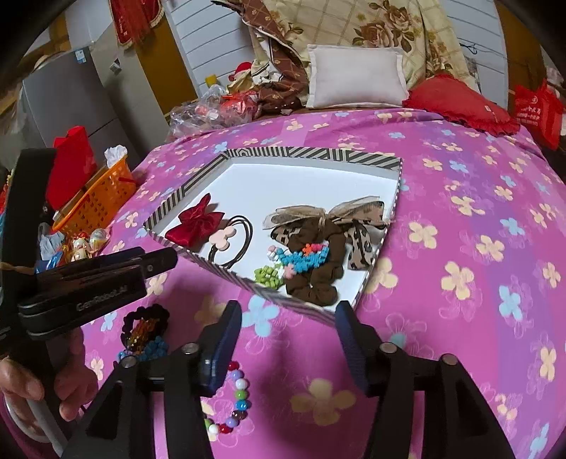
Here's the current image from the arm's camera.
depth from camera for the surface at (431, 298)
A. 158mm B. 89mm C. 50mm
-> A
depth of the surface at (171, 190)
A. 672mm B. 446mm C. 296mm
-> B
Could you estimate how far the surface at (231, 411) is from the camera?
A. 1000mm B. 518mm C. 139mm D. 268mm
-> C
